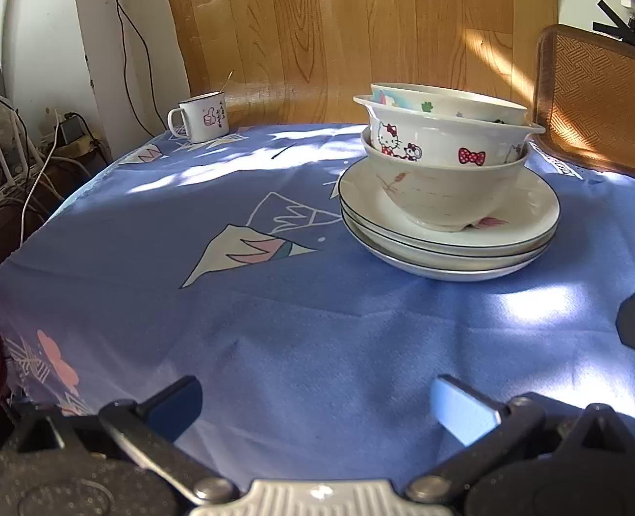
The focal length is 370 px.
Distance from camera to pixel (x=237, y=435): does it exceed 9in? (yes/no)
No.
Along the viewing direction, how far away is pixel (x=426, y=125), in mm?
199mm.
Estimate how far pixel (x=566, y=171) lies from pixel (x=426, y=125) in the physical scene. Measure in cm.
32.4cm.
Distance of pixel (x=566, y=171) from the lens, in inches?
15.3in.
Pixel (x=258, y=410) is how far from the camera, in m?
0.185m.
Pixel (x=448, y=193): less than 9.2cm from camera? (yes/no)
No.
